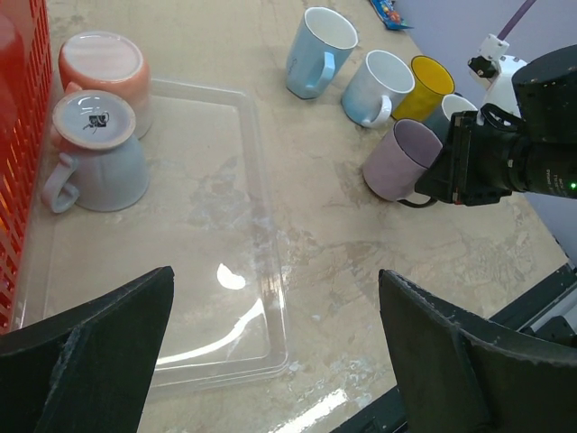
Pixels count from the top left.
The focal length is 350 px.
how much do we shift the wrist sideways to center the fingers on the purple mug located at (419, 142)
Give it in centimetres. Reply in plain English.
With respect to the gripper tips, the lateral displacement of the purple mug located at (419, 142) is 19.1 cm to the right.

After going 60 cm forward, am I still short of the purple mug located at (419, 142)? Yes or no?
No.

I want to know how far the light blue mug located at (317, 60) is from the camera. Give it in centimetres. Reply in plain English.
Looking through the camera, the light blue mug located at (317, 60) is about 48.5 cm away.

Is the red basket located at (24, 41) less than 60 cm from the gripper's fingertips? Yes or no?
Yes.

